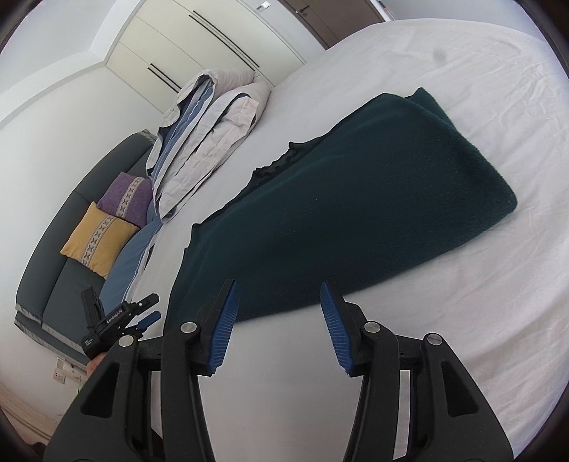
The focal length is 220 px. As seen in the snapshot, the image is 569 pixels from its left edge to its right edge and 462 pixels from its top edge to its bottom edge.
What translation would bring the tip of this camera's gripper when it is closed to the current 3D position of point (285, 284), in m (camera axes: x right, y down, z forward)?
(0.006, 0.017, 0.076)

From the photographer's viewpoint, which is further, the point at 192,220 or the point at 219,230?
the point at 192,220

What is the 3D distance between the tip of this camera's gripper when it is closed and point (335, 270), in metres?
0.066

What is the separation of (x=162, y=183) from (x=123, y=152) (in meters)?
1.081

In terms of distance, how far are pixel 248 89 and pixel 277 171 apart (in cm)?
62.9

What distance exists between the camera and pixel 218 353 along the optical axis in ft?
0.237

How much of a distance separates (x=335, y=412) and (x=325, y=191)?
19.7 centimetres

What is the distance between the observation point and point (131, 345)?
2.40 inches

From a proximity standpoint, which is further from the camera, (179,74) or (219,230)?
(179,74)

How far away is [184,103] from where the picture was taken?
2.593 ft

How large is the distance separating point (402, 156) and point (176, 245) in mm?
636

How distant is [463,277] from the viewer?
0.355 ft

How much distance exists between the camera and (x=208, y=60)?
1.764 metres

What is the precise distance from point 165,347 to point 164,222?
3.460 feet

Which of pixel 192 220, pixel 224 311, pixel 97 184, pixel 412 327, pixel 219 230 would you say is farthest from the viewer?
pixel 97 184

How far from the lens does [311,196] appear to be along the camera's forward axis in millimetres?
226

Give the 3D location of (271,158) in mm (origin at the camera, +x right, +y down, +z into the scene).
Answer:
(-14, -153, 466)

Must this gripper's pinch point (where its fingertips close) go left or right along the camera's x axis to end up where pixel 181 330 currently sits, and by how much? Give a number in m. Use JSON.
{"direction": "left", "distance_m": 0.038}

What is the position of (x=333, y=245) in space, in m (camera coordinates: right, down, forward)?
(0.047, 0.014, 0.187)

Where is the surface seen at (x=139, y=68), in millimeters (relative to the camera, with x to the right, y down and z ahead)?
(-1647, -1911, 1701)

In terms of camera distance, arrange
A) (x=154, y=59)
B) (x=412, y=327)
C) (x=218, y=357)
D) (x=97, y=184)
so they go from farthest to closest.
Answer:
1. (x=154, y=59)
2. (x=97, y=184)
3. (x=412, y=327)
4. (x=218, y=357)

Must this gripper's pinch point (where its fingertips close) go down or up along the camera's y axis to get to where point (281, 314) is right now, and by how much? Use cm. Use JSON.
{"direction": "down", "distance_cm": 4.9}

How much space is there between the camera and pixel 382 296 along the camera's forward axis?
148 millimetres

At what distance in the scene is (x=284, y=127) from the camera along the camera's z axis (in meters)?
0.541

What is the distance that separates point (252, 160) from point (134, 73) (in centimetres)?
265.8

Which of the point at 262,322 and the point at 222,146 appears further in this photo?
the point at 222,146

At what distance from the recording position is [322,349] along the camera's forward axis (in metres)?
0.156
